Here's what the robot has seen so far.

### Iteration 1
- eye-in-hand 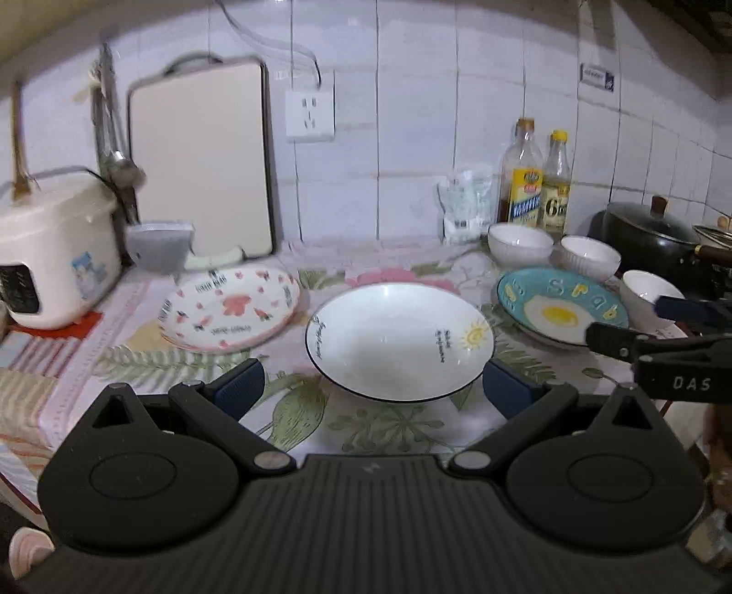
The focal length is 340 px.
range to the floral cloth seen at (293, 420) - 11.6 inches
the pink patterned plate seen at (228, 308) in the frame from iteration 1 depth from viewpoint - 17.7 inches

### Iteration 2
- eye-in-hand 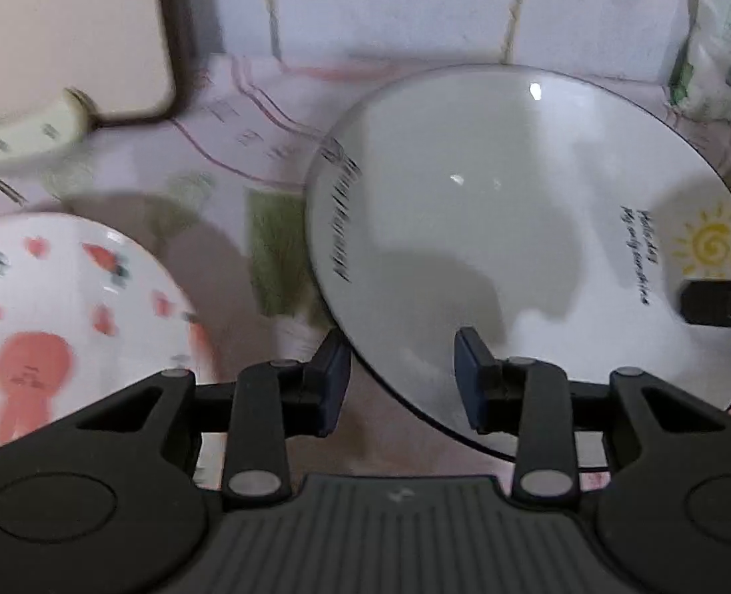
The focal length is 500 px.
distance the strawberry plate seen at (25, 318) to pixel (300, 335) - 4.9 inches
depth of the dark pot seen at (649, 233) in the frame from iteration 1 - 19.0 inches

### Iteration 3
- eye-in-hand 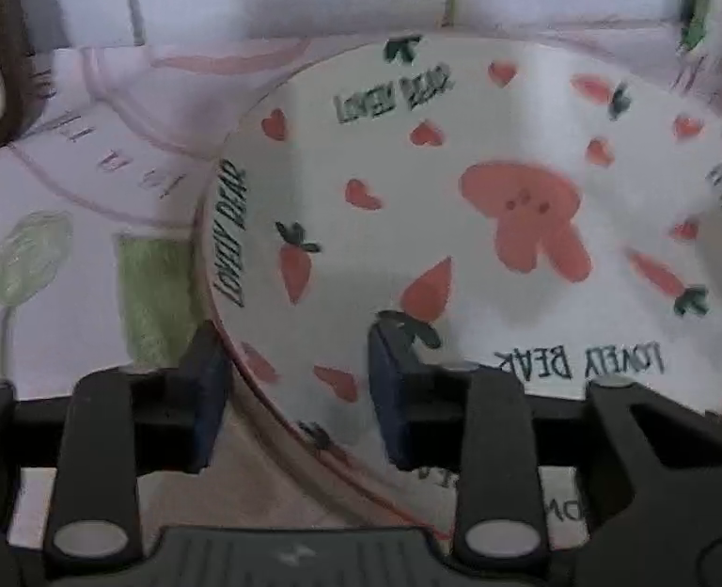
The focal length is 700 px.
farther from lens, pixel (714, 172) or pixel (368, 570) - pixel (714, 172)

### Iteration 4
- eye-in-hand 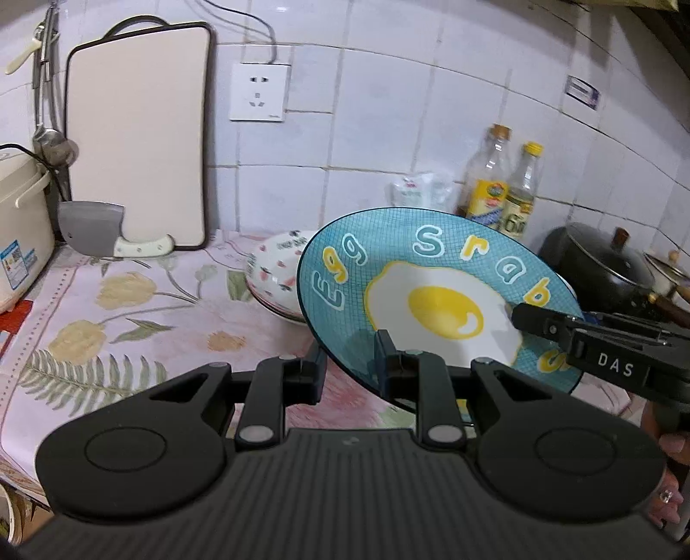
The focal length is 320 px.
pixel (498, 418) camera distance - 2.5 inches
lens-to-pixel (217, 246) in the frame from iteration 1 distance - 22.8 inches

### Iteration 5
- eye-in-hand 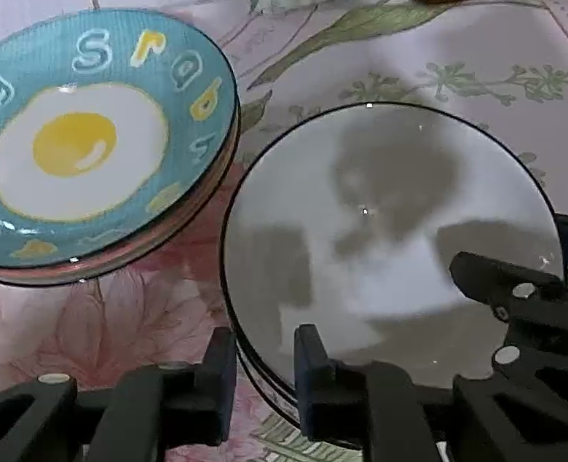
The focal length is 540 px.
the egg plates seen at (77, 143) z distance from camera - 11.9 inches
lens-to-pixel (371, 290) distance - 8.4 inches
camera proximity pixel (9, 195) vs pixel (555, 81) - pixel (9, 195)

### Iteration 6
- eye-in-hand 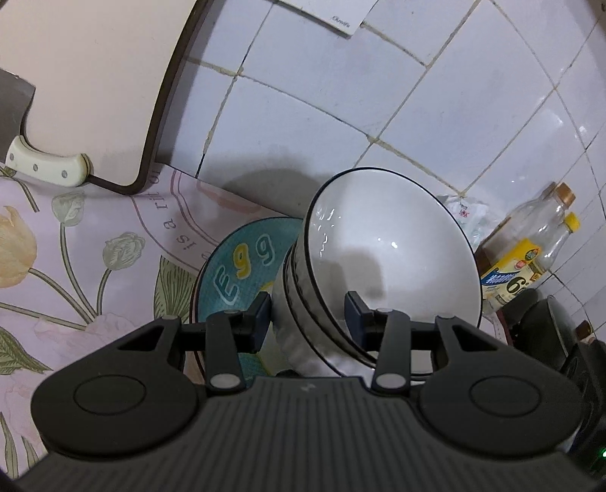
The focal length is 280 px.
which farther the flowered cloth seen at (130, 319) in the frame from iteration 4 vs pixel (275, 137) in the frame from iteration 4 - pixel (275, 137) in the frame from iteration 4
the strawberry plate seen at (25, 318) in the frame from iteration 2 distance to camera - 7.1 inches
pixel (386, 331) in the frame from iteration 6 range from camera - 3.2 inches
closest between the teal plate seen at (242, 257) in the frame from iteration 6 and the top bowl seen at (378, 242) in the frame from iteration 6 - the top bowl
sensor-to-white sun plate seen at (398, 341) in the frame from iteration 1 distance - 15.3 inches
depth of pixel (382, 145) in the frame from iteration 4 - 20.2 inches
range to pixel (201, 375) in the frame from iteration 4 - 3.4 inches
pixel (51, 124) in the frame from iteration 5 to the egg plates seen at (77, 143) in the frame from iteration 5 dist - 1.1 inches
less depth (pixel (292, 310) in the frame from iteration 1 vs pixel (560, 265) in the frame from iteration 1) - pixel (292, 310) in the frame from iteration 1
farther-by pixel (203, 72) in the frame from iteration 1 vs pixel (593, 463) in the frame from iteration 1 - 16.2 inches
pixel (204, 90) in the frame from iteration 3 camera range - 11.1 inches
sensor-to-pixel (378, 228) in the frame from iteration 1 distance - 26.5 inches
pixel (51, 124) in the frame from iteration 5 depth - 12.3 inches
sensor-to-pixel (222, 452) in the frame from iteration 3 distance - 7.7 inches
